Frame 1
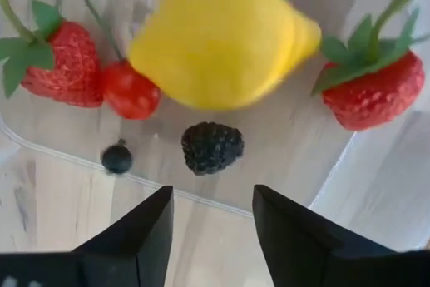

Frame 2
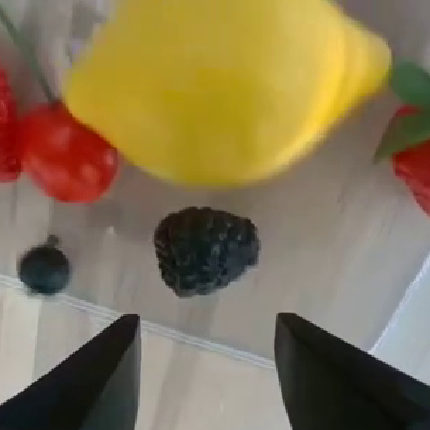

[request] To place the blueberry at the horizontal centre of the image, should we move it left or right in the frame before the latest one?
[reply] right
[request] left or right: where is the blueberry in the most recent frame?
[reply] left
